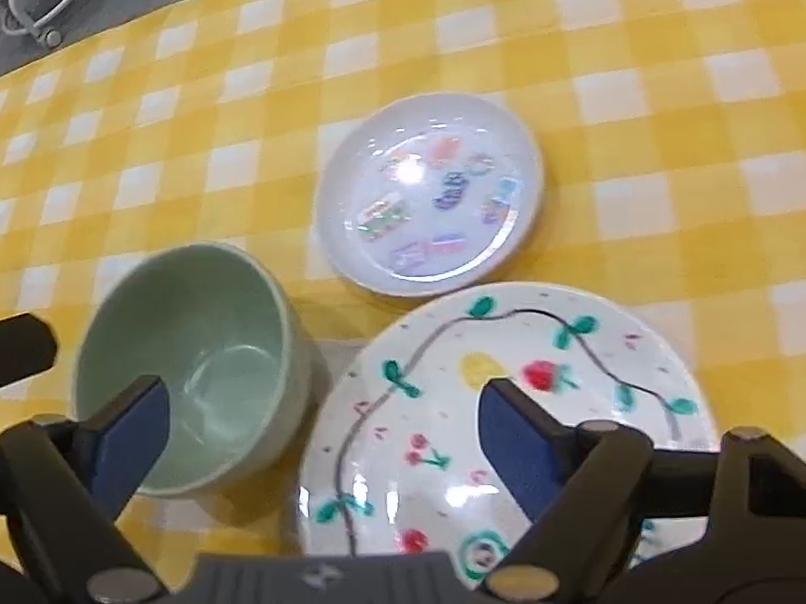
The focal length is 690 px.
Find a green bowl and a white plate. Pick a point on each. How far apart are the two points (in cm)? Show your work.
Green bowl: at (201, 319), depth ~ 26.6 cm
White plate: at (428, 195), depth ~ 27.9 cm
Gap in the image plane ~ 10.4 cm
Depth gap = 27.9 - 26.6 = 1.3 cm
Straight-line distance = sqrt(gap in the image plane**2 + depth gap**2) = sqrt(10.4**2 + 1.3**2) = 10.5 cm
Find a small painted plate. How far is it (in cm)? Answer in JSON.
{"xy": [398, 474], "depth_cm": 22.6}
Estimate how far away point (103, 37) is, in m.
0.460
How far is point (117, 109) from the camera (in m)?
0.406
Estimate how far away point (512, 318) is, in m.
0.233
